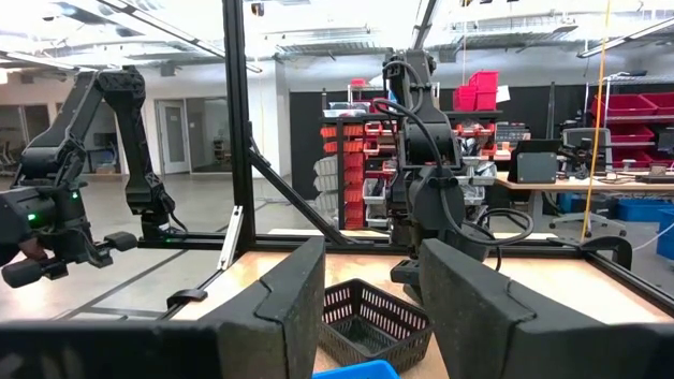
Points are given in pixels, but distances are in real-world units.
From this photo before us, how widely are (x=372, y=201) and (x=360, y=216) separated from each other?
31.6 cm

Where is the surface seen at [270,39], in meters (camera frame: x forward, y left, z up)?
(4.481, 0.853, 1.936)

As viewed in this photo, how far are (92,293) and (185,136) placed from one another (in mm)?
3042

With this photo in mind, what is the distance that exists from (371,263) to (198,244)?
1.300 feet

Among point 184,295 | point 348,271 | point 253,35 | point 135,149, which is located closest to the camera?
point 184,295

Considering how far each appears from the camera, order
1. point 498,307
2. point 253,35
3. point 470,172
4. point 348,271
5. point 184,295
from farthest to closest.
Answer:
point 253,35 → point 470,172 → point 348,271 → point 184,295 → point 498,307

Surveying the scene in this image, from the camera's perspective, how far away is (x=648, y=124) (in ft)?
10.49

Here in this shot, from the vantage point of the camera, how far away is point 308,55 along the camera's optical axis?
185.82 inches

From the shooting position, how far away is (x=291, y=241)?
0.78 m

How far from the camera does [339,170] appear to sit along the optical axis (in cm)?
242.6

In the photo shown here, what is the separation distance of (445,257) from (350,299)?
42.4 centimetres

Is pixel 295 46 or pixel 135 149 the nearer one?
pixel 135 149

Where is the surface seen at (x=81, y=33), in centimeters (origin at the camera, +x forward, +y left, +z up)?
(417.8, 310.4, 188.6)

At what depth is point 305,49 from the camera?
4.58 meters

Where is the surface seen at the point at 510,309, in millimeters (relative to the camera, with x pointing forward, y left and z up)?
(61, -30, -21)

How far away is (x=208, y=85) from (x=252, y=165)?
4.49m

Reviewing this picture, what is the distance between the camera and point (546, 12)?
12.497ft

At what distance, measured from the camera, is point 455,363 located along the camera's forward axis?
0.257 feet

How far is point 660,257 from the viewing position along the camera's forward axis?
8.465ft

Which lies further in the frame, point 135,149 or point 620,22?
point 620,22

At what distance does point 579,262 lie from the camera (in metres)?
0.66

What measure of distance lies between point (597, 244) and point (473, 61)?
4365 millimetres
